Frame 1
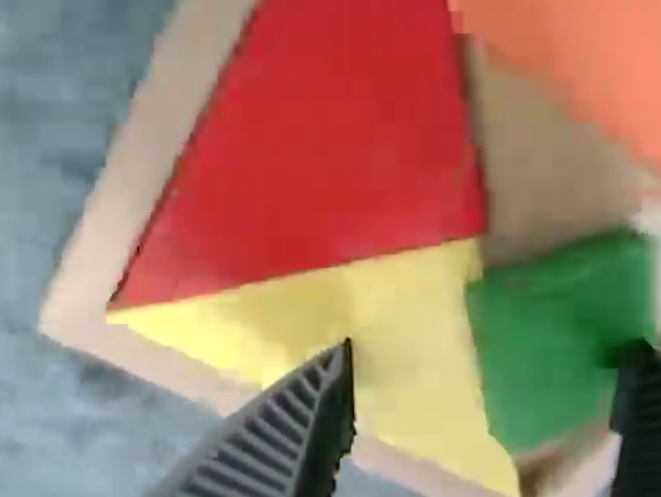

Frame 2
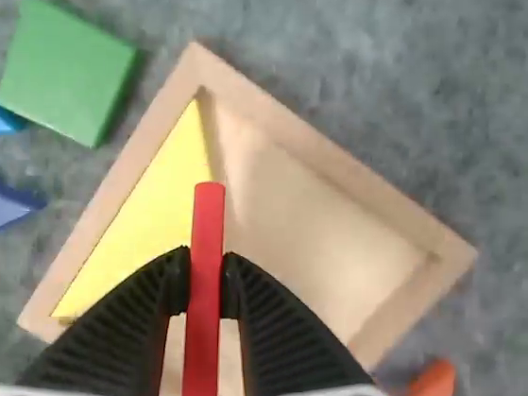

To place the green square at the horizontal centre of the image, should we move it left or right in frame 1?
left
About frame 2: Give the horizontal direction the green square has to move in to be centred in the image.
right
